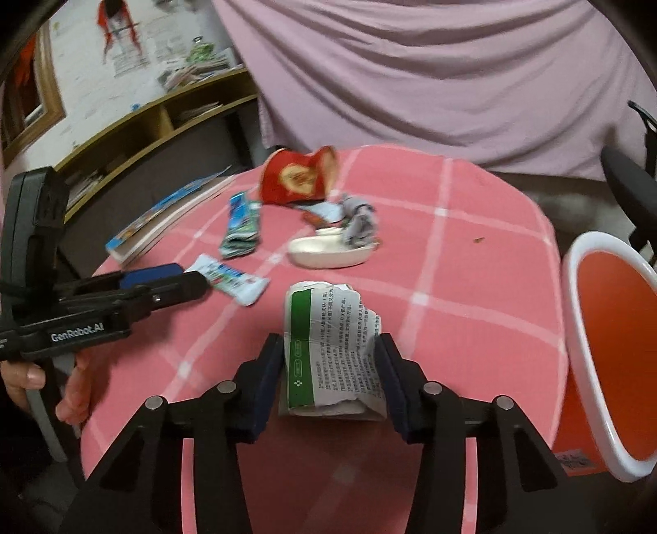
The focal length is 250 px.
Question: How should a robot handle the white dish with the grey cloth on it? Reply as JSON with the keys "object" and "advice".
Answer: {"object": "white dish with grey cloth", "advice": "Grip the dish gently by its rim and keep it level so the cloth does not slide off."}

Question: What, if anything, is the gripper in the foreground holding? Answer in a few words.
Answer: Nothing clearly held; open jaws near a packet

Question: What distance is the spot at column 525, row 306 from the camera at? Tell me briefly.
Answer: Estimated at 119 mm.

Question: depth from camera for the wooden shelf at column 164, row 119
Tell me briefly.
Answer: Around 566 mm.

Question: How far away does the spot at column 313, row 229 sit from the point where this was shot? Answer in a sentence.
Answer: It's about 206 mm away.

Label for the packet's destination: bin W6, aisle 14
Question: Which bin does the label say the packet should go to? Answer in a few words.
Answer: Bin W6

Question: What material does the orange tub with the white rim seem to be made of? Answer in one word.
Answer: Plastic

